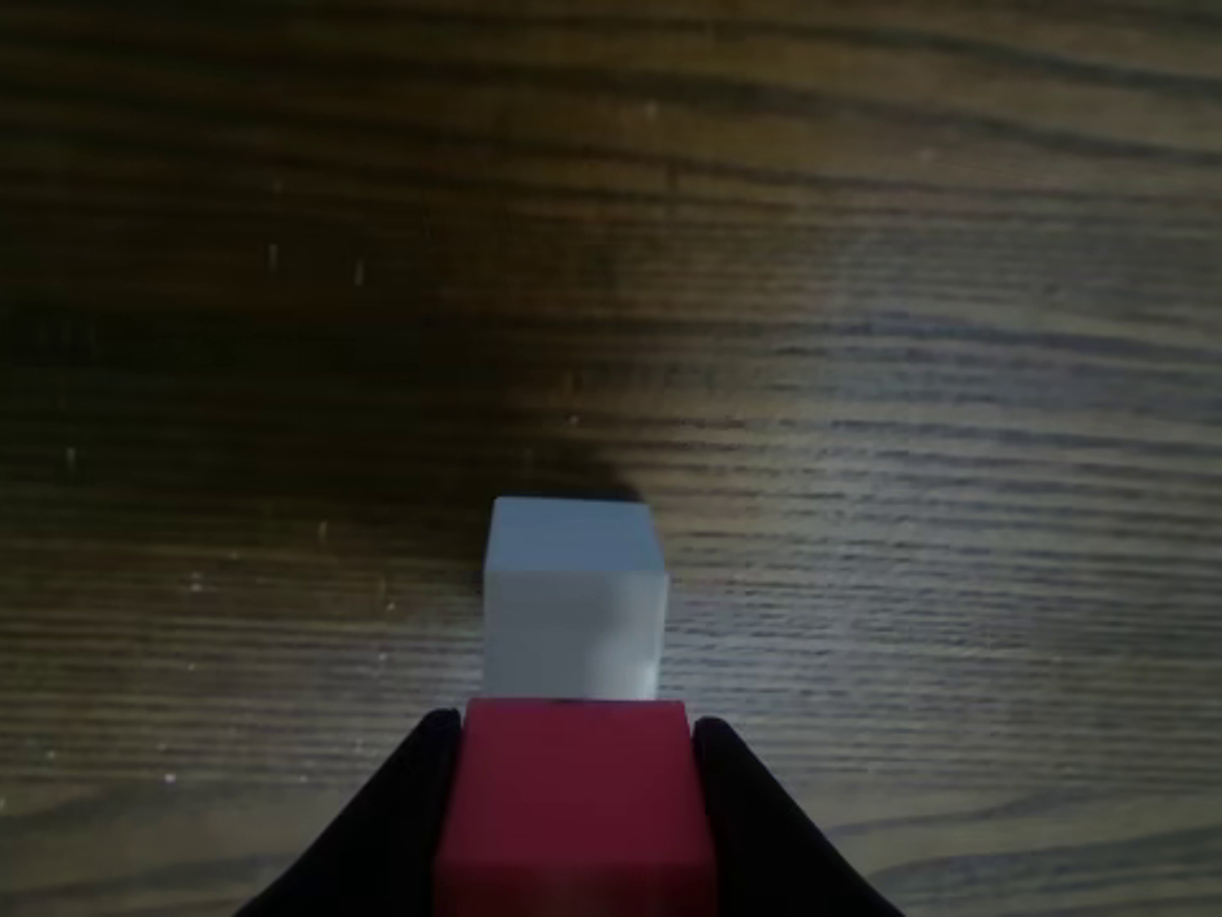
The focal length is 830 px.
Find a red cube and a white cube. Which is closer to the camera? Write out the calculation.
Red cube: pixel (571, 816), depth ~ 7.9 cm
White cube: pixel (581, 599), depth ~ 11.3 cm
Compare the depths: 7.9 < 11.3
Answer: red cube
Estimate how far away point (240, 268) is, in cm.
12.5
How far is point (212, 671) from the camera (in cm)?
14.6
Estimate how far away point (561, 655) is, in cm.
11.3
